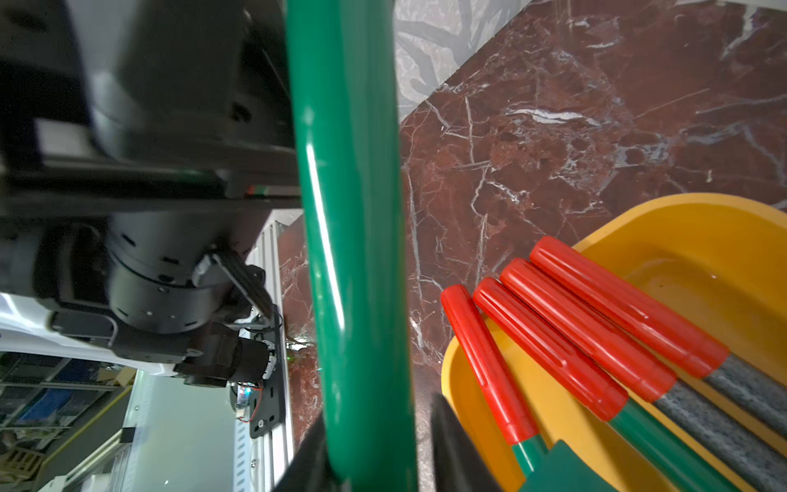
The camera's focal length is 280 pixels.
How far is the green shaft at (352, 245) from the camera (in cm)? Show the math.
Actual size ~ 1.9 cm
Endpoints: (307, 248), (404, 243)
Apparent size = sqrt((404 - 307)**2 + (248 - 243)**2) = 97 px
Depth = focal length * actual size / apparent size = 280 * 1.9 / 97 = 5.5 cm
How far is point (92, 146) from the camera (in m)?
0.059
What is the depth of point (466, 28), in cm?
51.6
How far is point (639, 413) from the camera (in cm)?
16.4
